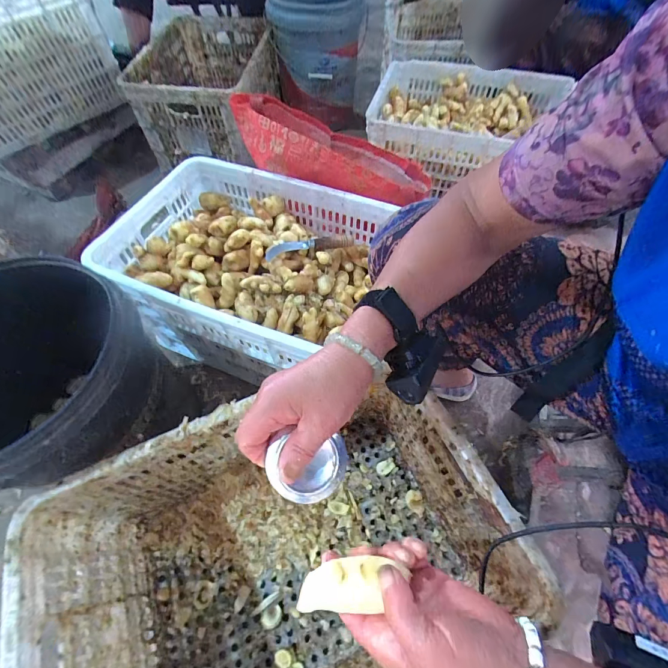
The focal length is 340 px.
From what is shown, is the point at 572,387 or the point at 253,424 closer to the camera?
the point at 253,424

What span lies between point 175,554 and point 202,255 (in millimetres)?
541

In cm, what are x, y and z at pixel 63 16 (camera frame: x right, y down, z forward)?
(-70.1, -82.4, 87.8)

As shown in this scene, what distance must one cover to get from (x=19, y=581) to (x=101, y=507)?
0.395 ft

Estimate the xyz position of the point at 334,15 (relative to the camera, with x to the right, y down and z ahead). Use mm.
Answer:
(3, -953, 1012)

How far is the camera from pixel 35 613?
36.1cm

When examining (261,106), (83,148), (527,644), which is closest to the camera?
(527,644)

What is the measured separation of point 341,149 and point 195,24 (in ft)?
2.747

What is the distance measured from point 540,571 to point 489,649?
0.200 metres

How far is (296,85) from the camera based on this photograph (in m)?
1.123

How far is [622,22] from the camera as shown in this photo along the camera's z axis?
89.3cm

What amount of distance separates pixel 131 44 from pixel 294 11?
2.040 ft

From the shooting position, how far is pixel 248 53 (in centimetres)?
120.8

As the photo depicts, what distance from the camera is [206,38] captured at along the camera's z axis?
3.787 ft

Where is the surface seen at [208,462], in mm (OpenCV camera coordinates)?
(-196, 201, 529)

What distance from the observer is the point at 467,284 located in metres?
0.339

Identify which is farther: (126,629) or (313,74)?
(313,74)

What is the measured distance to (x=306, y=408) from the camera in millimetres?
251

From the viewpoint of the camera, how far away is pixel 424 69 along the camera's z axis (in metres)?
1.036

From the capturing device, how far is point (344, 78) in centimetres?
123.1

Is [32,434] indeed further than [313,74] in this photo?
No

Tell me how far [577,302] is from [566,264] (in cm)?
4.6

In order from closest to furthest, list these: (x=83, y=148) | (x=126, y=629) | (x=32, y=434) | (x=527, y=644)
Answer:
(x=527, y=644), (x=32, y=434), (x=126, y=629), (x=83, y=148)
